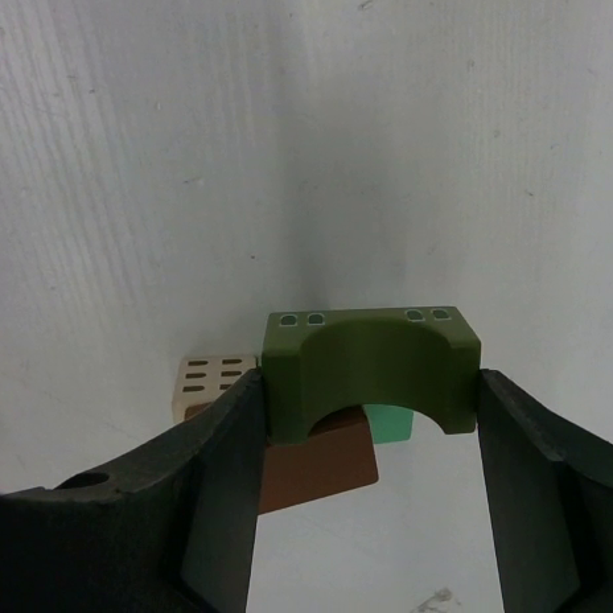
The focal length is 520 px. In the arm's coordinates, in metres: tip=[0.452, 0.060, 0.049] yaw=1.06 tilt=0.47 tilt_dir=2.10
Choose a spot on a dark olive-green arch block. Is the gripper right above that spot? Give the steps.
Dark olive-green arch block: pixel (412, 358)
Spot straight below the gripper: (372, 352)
Gap right in the picture ≈ 0.010 m
Gap up in the picture ≈ 0.000 m
Picture right, in the arm's axes = (cos(yaw), sin(yaw)) = (cos(1.06), sin(1.06)) = (0.489, 0.872)
Picture up, in the arm's axes = (-sin(yaw), cos(yaw)) = (-0.872, 0.489)
Move = gap right × picture right + gap up × picture up = 0.010 × (0.489, 0.872) + 0.000 × (-0.872, 0.489) = (0.005, 0.009) m
New position = tip + move = (0.452, 0.060) + (0.005, 0.009) = (0.457, 0.069) m
Length of the move = √(0.005² + 0.009²) = 0.010 m
Lined up (within 0.02 m)? 0.010 < 0.02, so yes
